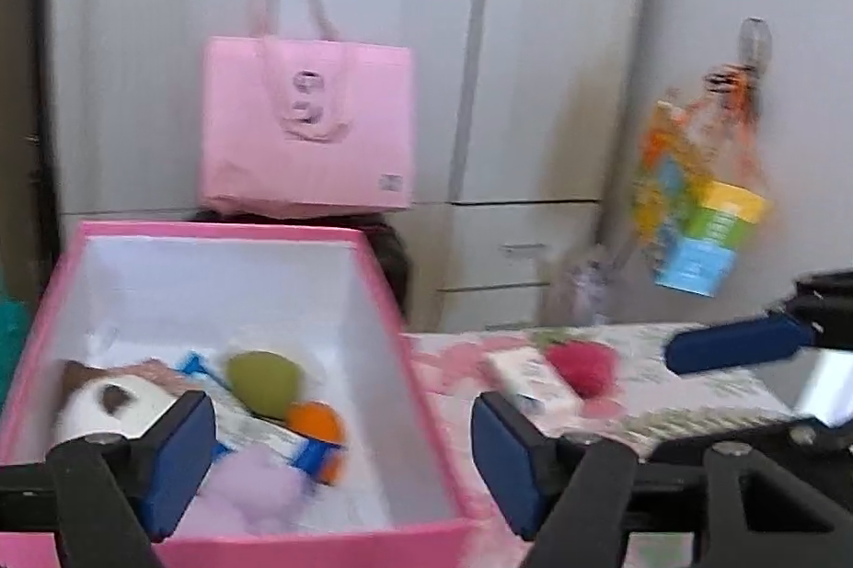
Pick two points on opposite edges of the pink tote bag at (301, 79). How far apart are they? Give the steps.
Physical span: about 31.8 cm
Edge pixels: (204, 77), (413, 82)
Span in the image = sqrt((413 - 204)^2 + (82 - 77)^2) = 209 px
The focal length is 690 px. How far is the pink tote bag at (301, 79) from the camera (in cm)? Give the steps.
Distance from the camera = focal length * physical span / span in the image = 690 * 31.8 / 209 = 105.0 cm
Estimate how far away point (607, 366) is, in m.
0.508
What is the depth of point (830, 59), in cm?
74.4
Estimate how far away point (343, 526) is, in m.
0.380
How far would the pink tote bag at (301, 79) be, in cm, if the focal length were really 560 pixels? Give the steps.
Distance from the camera = focal length * physical span / span in the image = 560 * 31.8 / 209 = 85.2 cm
